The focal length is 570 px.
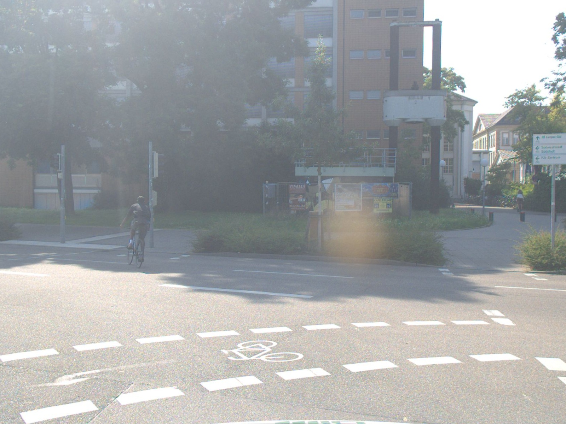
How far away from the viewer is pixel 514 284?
11.7 metres

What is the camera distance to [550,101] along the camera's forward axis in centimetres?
5144

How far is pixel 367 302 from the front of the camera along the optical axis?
9.37m

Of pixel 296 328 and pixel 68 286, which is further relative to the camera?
pixel 68 286

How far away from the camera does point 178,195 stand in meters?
33.8

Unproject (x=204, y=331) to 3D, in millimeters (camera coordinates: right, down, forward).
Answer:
(-961, 1396, 6996)

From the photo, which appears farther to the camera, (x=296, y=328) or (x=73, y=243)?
(x=73, y=243)

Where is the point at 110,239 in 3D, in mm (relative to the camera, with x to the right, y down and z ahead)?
(-6774, 1025, 22524)

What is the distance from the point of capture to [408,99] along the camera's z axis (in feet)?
106

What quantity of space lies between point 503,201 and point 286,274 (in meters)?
50.6

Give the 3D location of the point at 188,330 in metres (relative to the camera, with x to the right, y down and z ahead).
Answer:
(-1.16, 1.38, 7.04)

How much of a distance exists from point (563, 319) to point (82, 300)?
288 inches

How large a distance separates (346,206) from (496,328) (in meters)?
19.0

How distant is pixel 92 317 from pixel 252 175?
1088 inches

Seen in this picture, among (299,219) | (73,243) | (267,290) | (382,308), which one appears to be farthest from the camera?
(299,219)

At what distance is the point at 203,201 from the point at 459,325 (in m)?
33.5

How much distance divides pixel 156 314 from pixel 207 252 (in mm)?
9792

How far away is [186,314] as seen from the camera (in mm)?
7956

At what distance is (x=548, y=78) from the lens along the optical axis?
44217mm

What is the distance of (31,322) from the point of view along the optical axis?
295 inches

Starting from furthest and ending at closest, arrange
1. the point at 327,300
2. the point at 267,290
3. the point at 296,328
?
1. the point at 267,290
2. the point at 327,300
3. the point at 296,328

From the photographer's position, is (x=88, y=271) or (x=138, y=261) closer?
(x=88, y=271)

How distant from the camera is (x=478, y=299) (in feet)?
32.2
